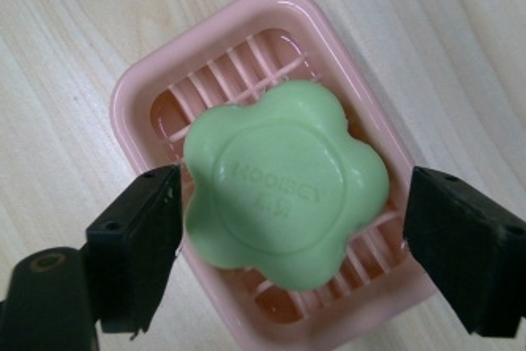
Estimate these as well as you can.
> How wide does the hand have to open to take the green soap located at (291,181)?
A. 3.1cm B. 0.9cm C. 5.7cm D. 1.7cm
C. 5.7cm
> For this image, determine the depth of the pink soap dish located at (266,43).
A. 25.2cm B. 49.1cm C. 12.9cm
C. 12.9cm
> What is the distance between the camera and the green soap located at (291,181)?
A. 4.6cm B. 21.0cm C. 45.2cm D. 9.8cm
D. 9.8cm
